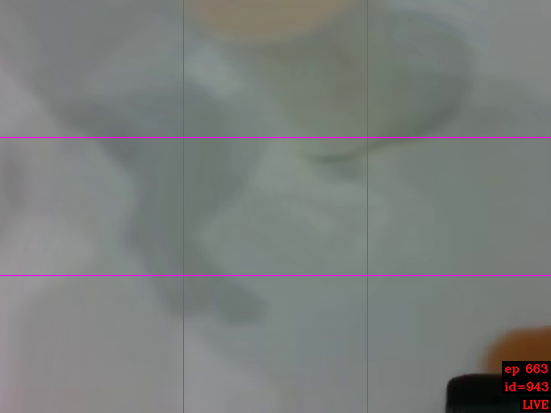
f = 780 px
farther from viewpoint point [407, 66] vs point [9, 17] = Point [9, 17].
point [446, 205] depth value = 30.0 cm.
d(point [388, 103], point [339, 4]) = 5.5 cm.
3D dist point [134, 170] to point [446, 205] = 14.7 cm.
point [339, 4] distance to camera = 26.3 cm.
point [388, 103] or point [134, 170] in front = Point [388, 103].
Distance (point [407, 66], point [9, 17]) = 24.2 cm.
